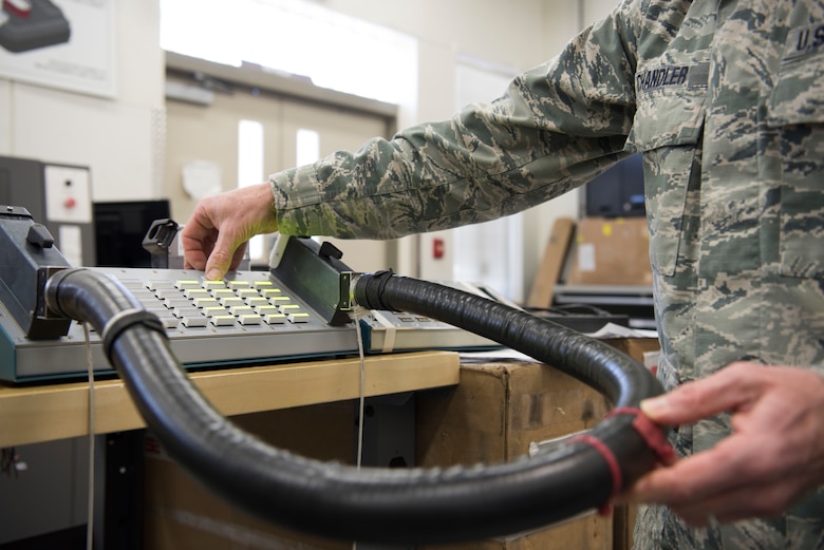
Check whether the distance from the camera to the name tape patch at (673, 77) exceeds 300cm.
No.
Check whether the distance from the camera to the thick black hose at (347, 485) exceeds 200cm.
No.
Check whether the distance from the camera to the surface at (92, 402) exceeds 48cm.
Yes.
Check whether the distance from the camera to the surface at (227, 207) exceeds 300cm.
No.
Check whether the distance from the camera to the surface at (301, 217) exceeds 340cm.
No.
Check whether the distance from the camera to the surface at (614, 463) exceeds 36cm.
Yes.
